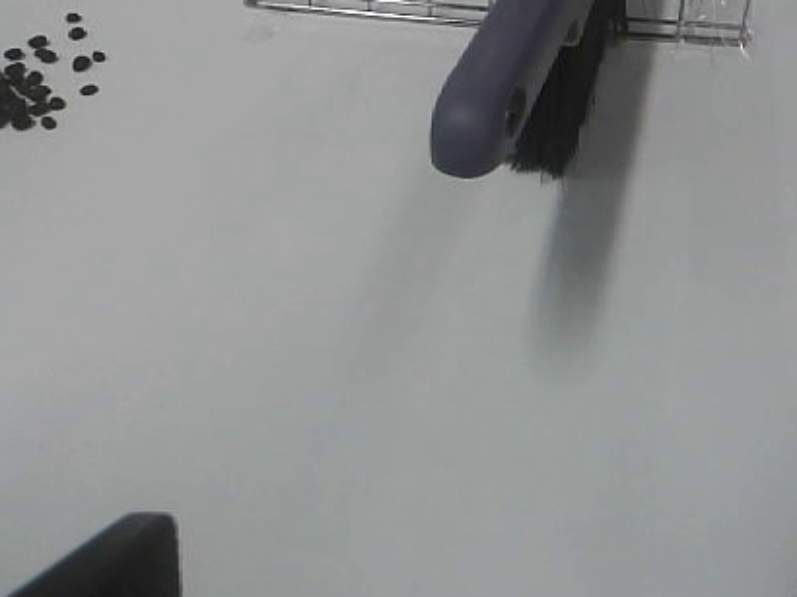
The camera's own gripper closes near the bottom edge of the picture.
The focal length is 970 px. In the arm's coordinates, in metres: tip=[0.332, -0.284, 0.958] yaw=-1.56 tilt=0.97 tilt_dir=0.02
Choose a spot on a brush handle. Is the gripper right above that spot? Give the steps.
Brush handle: pixel (492, 88)
Going straight down, the gripper lands: below the picture
Offset right in the picture ≈ 0.003 m
Offset up in the picture ≈ 0.213 m
Picture right, in the arm's axes = (cos(yaw), sin(yaw)) = (cos(-1.56), sin(-1.56)) = (0.011, -1.000)
Picture up, in the arm's axes = (-sin(yaw), cos(yaw)) = (1.000, 0.011)
Move = offset right × picture right + offset up × picture up = 0.003 × (0.011, -1.000) + 0.213 × (1.000, 0.011) = (0.213, -0.001) m
New position = tip + move = (0.332, -0.284) + (0.213, -0.001) = (0.545, -0.285) m
Length of the move = √(0.213² + (-0.001)²) = 0.213 m
Lined up (within 0.02 m)? 0.213 ≥ 0.02, so no
